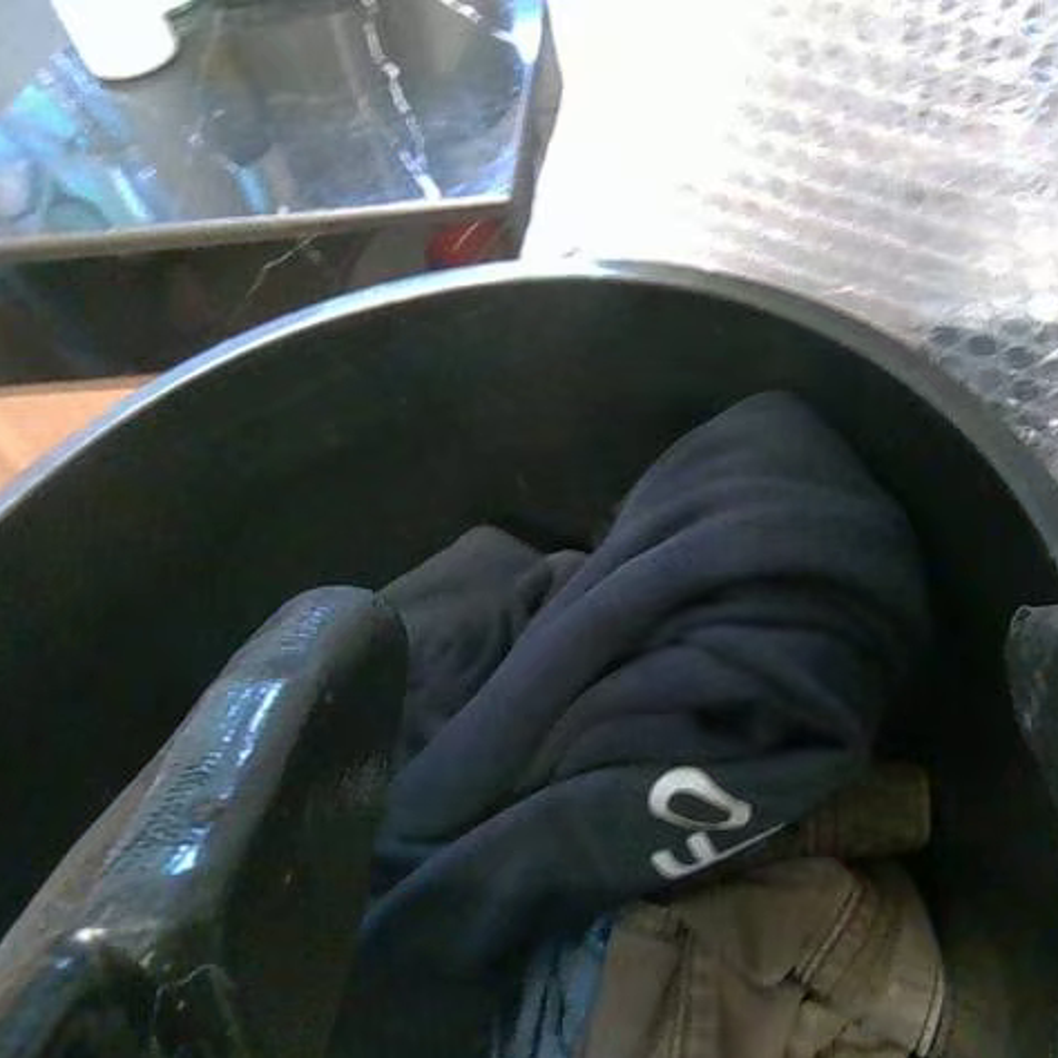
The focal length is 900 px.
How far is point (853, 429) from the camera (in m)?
0.232
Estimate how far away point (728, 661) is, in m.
0.233
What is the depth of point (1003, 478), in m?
0.194
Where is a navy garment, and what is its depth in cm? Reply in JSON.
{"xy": [737, 635], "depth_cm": 23.3}
